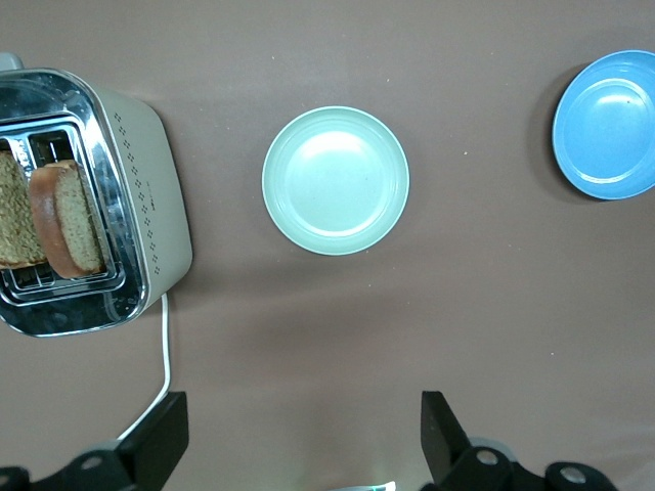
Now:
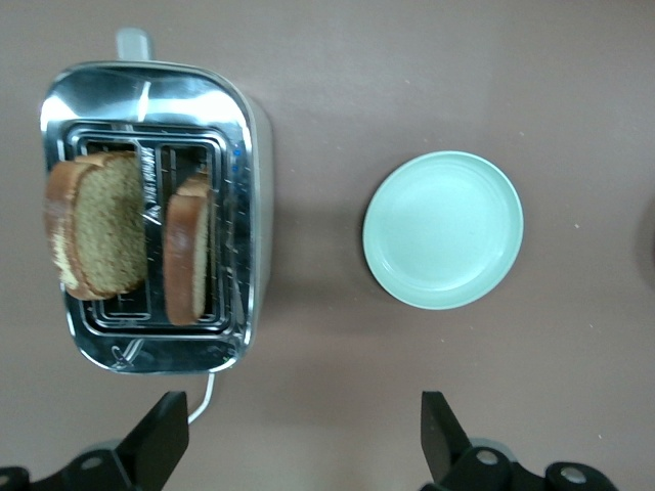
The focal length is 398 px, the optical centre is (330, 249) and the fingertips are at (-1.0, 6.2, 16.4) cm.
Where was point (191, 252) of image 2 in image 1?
[55, 209]
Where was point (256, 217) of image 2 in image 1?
[122, 180]
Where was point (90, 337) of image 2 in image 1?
[10, 308]
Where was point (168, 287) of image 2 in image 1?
[42, 241]
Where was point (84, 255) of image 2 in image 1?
out of view
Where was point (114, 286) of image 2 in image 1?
[14, 258]
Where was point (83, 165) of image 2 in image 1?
out of view
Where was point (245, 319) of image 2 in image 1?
[135, 270]
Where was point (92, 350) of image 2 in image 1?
[14, 320]
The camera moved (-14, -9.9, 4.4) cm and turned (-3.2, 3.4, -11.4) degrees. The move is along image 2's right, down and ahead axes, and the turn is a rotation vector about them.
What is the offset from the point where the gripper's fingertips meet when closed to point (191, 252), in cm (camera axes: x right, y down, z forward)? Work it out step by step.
In image 1: (55, 209)
Lens distortion: small
With the camera's turn undone = (55, 209) rotated by (3.2, -3.4, 11.4) degrees = (32, 125)
Parallax in x = 32 − 191 = -159 px
Pixels from centre = 32 − 330 = -298 px
Depth = (focal length × move right − pixels from centre × move ahead) ÷ parallax = (398 × (-14) − (-298) × 4.4) ÷ (-159) = (-5572 − (-1311.2)) ÷ (-159) = -4260.8 ÷ (-159) = 26.8 cm
Right of the camera = (x − centre x) × depth ÷ focal length = (191 − 330) × 26.8 ÷ 398 = -9.4 cm
Down from the camera = (y − centre y) × depth ÷ focal length = (252 − 249) × 26.8 ÷ 398 = 0.2 cm
Offset = (right, down, depth) − fingertips = (-9.4, 0.2, 26.8) − (-1.0, 6.2, 16.4) = (-8.4, -6.0, 10.4) cm
Would the fingertips close on that exact spot? no
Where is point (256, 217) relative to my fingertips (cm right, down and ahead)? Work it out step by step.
In image 1: (122, 180)
Lens distortion: small
With the camera's turn undone = (122, 180) rotated by (3.2, -3.4, 11.4) degrees = (109, 110)
Parallax in x = 109 − 256 = -147 px
Pixels from centre = 109 − 330 = -221 px
Depth = (focal length × move right − pixels from centre × move ahead) ÷ parallax = (398 × (-14) − (-221) × 4.4) ÷ (-147) = (-5572 − (-972.4)) ÷ (-147) = -4599.6 ÷ (-147) = 31.3 cm
Right of the camera = (x − centre x) × depth ÷ focal length = (256 − 330) × 31.3 ÷ 398 = -5.8 cm
Down from the camera = (y − centre y) × depth ÷ focal length = (217 − 249) × 31.3 ÷ 398 = -2.5 cm
Offset = (right, down, depth) − fingertips = (-5.8, -2.5, 31.3) − (-1.0, 6.2, 16.4) = (-4.8, -8.7, 14.9) cm
Would the fingertips close on that exact spot? no
